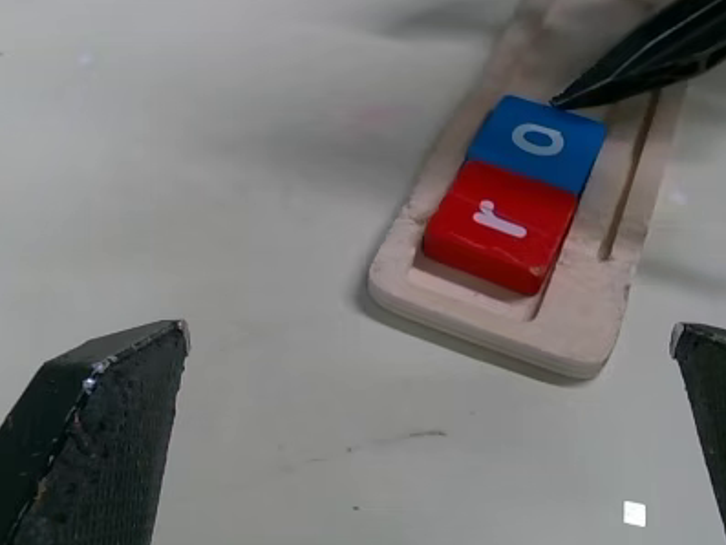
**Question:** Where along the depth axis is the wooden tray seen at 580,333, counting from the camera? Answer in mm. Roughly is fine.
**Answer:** 165

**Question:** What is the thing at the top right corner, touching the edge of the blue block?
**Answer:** A black, pointed tool tip

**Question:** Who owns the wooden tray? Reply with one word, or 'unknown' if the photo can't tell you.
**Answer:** Unknown

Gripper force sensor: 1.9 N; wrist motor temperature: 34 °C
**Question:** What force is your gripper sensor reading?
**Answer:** My gripper force sensor reads 1.9 N.

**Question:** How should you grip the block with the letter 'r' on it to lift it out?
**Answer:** Gently, by its opposite sides

